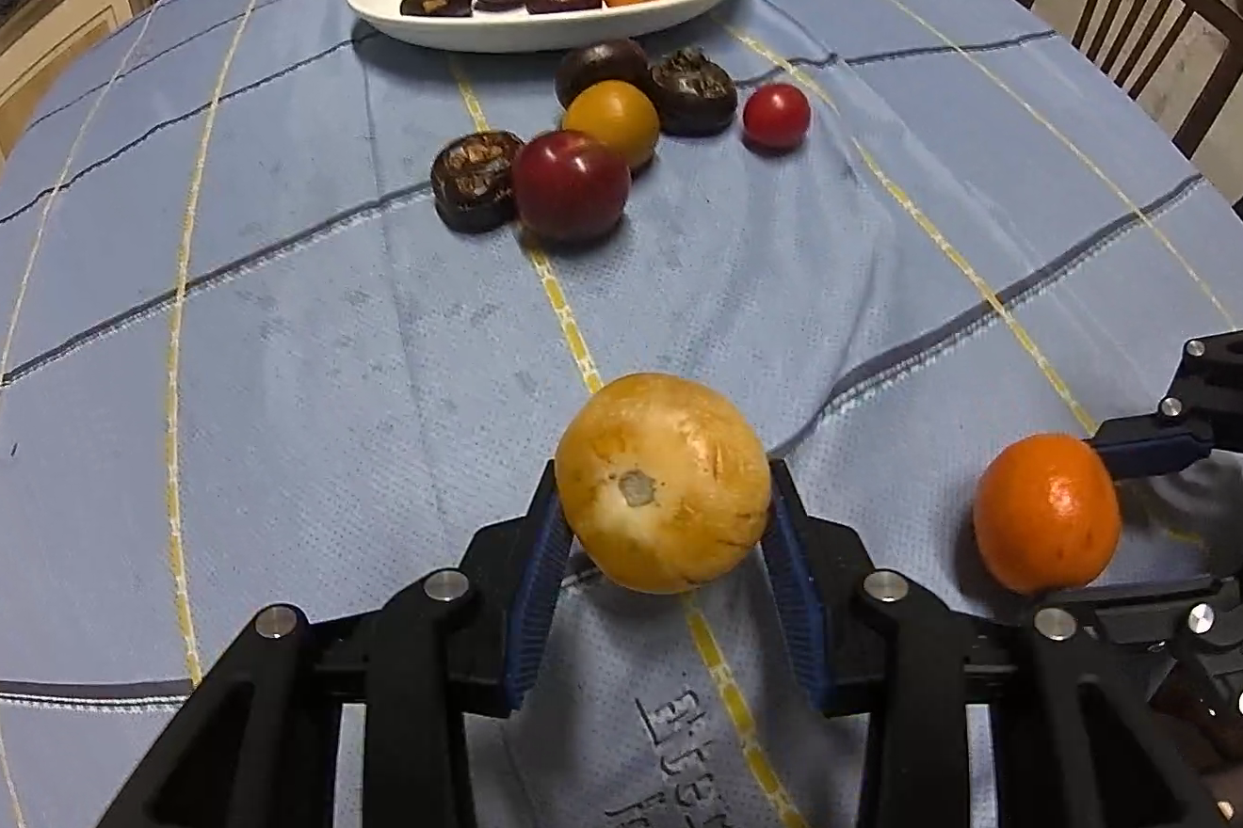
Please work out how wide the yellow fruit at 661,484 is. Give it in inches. 1.5 in
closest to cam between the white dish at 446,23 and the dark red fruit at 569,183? the dark red fruit
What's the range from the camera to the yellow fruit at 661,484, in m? 0.098 m
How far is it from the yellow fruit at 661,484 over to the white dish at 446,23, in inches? 9.3 in
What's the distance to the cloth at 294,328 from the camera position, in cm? 18.1 cm
